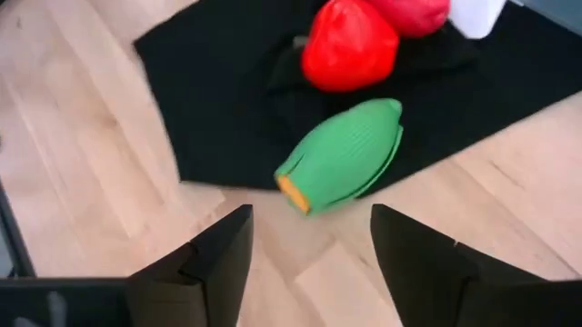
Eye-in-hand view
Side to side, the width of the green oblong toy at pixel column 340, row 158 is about 4.7 centimetres.
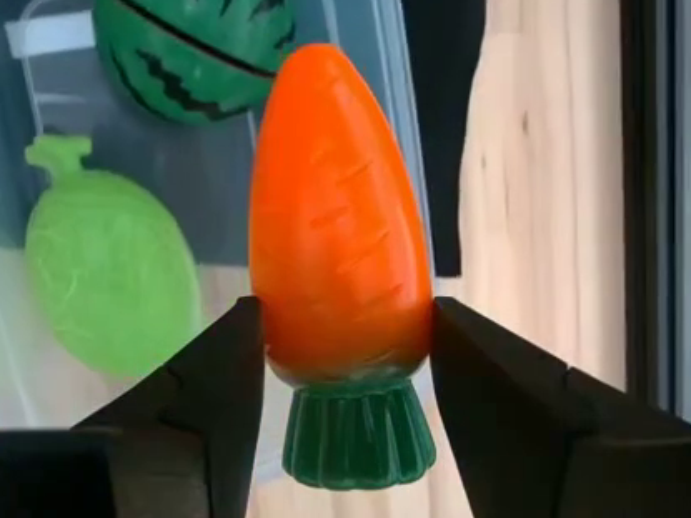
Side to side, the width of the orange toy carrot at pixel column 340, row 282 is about 3.3 centimetres.
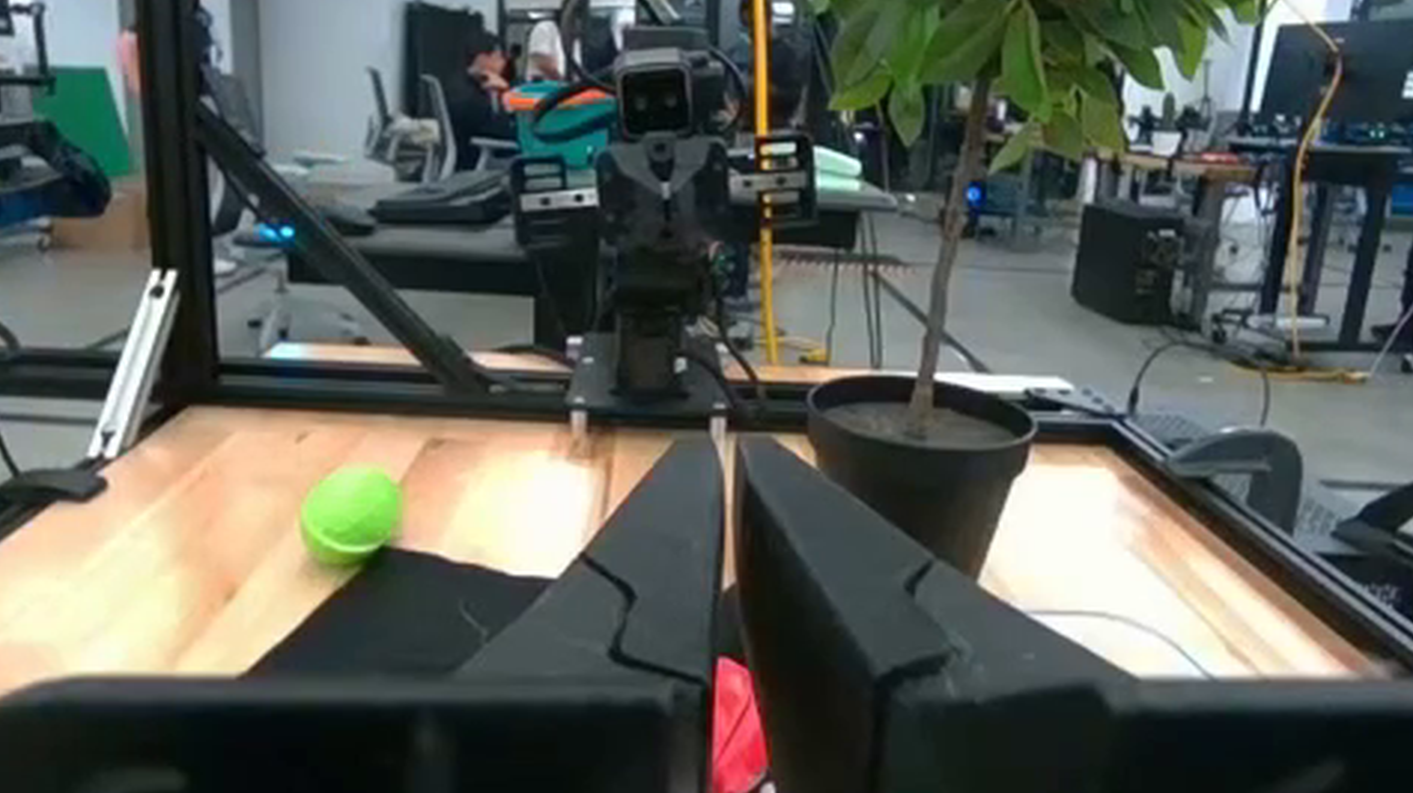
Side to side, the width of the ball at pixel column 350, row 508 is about 4.9 centimetres.
